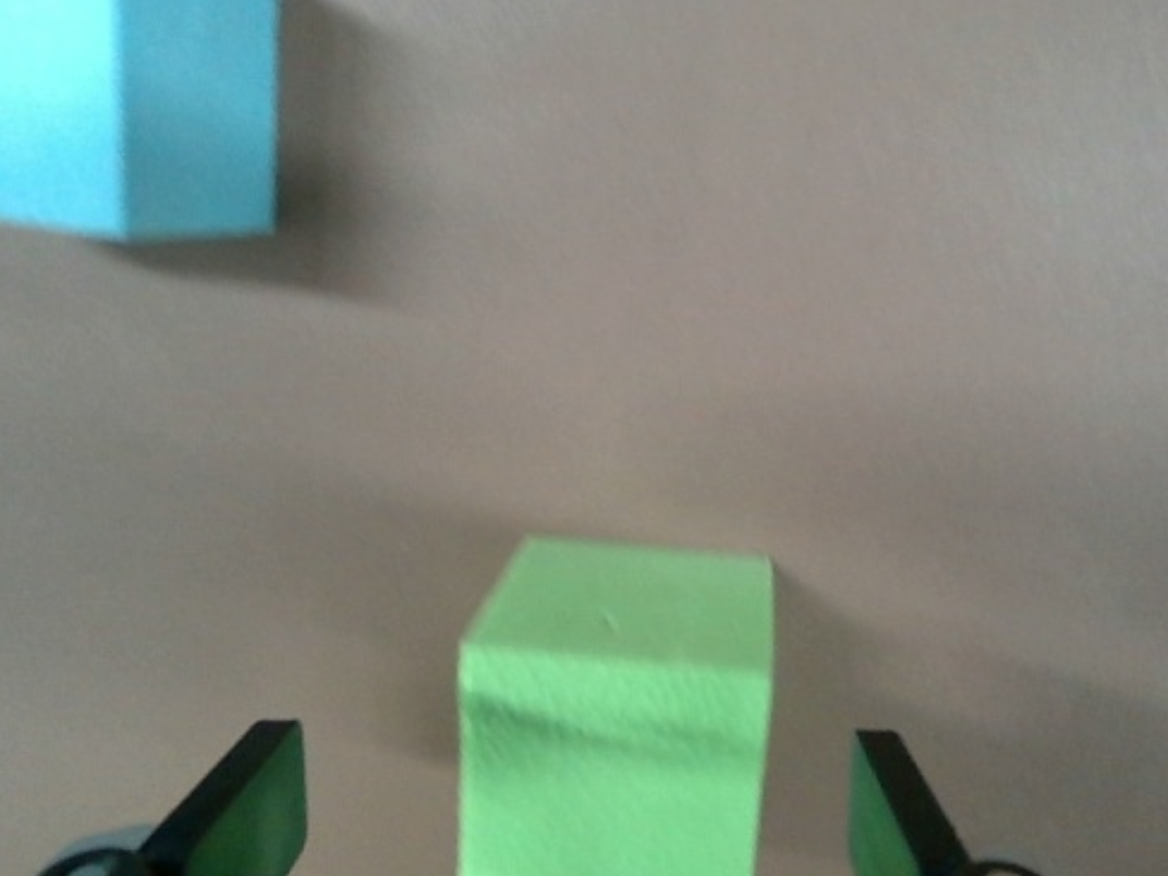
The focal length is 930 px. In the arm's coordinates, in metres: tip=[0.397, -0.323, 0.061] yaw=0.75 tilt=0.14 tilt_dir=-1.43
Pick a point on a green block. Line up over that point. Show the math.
Green block: at (616, 762)
Where the gripper would land: (586, 744)
Gap right in the image ≈ 0.006 m
Gap up in the image ≈ -0.004 m
Image right, in the arm's axes = (cos(yaw), sin(yaw)) = (cos(0.75), sin(0.75)) = (0.732, 0.682)
Image up, in the arm's axes = (-sin(yaw), cos(yaw)) = (-0.682, 0.732)
Move = gap right · image right + gap up · image up = 0.006 · (0.732, 0.682) + (-0.004) · (-0.682, 0.732) = (0.007, 0.001) m
New position = tip + move = (0.397, -0.323) + (0.007, 0.001) = (0.404, -0.322) m
Distance to move = √(0.007² + 0.001²) = 0.007 m
Lined up already (within 0.02 m)? 0.007 < 0.02, so yes
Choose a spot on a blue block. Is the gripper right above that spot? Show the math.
Blue block: at (70, 56)
Where the gripper would land: (586, 744)
Gap right in the image ≈ -0.083 m
Gap up in the image ≈ 0.125 m
Image right, in the arm's axes = (cos(yaw), sin(yaw)) = (cos(0.75), sin(0.75)) = (0.732, 0.682)
Image up, in the arm's axes = (-sin(yaw), cos(yaw)) = (-0.682, 0.732)
Move = gap right · image right + gap up · image up = -0.083 · (0.732, 0.682) + 0.125 · (-0.682, 0.732) = (-0.146, 0.035) m
New position = tip + move = (0.397, -0.323) + (-0.146, 0.035) = (0.251, -0.288) m
Distance to move = √((-0.146)² + 0.035²) = 0.150 m
Lined up (within 0.02 m)? 0.150 ≥ 0.02, so no
